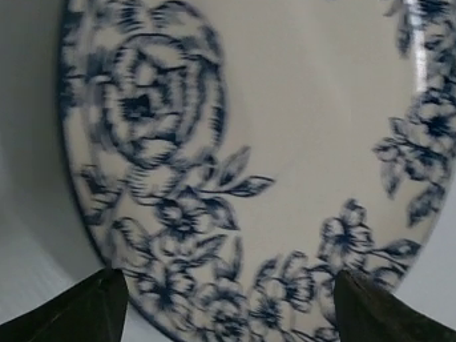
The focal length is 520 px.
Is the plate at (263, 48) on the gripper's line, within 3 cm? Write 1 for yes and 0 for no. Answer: 1
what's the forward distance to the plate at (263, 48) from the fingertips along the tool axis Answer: 9.7 cm
